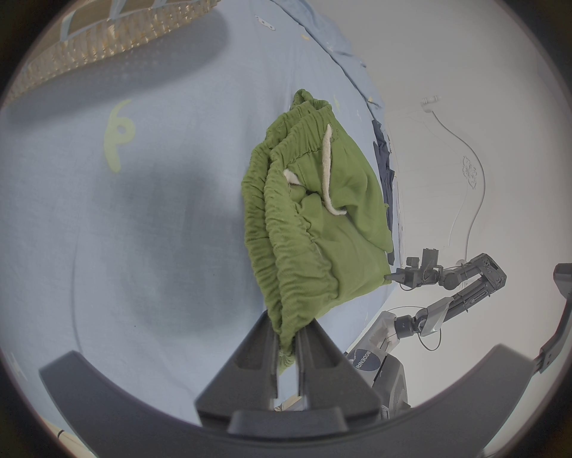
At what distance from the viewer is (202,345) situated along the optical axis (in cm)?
8.8

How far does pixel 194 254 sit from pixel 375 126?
89.8 cm

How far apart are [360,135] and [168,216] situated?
517mm

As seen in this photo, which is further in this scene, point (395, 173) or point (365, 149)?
point (395, 173)

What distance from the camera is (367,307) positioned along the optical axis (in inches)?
13.87

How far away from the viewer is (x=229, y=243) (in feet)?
0.373

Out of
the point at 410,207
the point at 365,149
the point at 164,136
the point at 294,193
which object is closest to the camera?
the point at 164,136

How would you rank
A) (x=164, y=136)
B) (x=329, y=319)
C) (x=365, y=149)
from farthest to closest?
(x=365, y=149)
(x=329, y=319)
(x=164, y=136)

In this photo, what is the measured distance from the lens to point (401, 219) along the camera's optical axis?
2.926 ft

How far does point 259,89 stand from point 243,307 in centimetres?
22.4

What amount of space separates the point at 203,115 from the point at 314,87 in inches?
9.86

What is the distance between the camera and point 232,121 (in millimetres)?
116

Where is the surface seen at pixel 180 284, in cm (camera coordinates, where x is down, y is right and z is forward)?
(3.6, -6.9, 8.5)

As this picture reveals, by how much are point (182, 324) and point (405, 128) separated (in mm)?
1547

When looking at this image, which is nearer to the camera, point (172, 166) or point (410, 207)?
point (172, 166)

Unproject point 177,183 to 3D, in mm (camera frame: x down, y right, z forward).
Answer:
(-30, -72, 88)

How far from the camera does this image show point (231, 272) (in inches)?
4.42

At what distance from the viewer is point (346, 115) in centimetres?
33.5

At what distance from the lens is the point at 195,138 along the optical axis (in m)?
0.095

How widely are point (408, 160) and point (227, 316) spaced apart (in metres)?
1.335

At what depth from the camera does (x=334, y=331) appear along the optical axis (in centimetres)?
22.2

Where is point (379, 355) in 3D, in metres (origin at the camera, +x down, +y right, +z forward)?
(0.296, 0.220, 0.261)

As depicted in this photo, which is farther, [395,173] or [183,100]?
[395,173]
